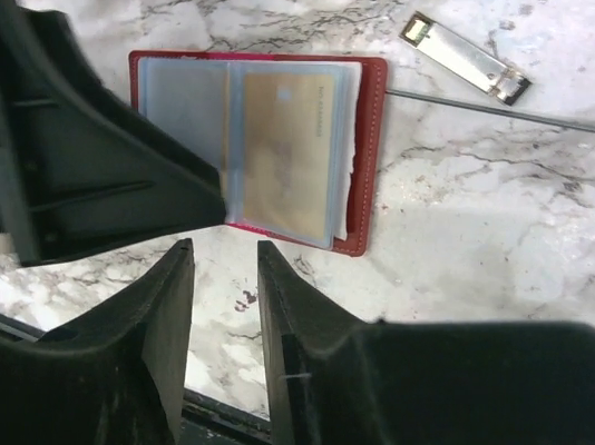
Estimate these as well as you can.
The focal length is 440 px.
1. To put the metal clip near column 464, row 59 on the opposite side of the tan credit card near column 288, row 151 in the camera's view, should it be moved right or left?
left
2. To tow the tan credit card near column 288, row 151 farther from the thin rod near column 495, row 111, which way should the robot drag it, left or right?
left
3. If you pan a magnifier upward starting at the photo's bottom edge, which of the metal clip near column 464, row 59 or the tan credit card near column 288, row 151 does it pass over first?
the tan credit card
